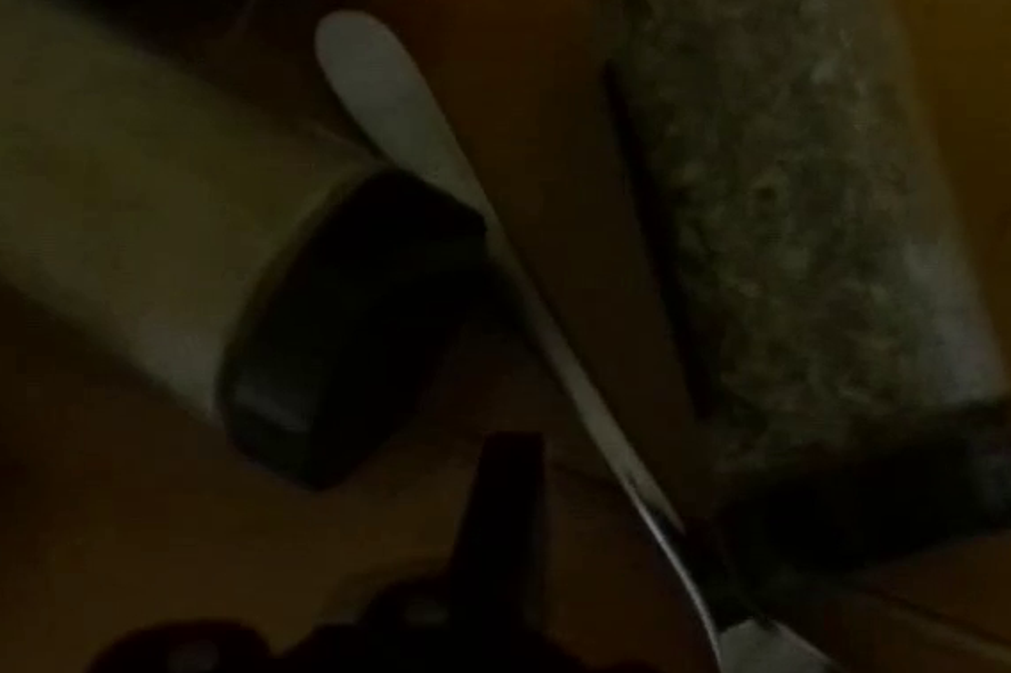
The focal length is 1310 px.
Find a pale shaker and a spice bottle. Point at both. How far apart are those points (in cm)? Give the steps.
Pale shaker: at (64, 170), depth ≈ 16.7 cm
Spice bottle: at (805, 177), depth ≈ 16.5 cm
Gap in the image plane ≈ 9.4 cm
Depth gap = 16.7 - 16.5 = 0.2 cm
Total distance = sqrt(gap in the image plane^2 + depth gap^2) = sqrt(9.4^2 + 0.2^2) = 9.4 cm
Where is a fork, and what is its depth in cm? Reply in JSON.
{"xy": [520, 267], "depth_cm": 19.8}
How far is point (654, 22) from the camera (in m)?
0.169
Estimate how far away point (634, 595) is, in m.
0.190
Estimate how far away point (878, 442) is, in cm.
16.2
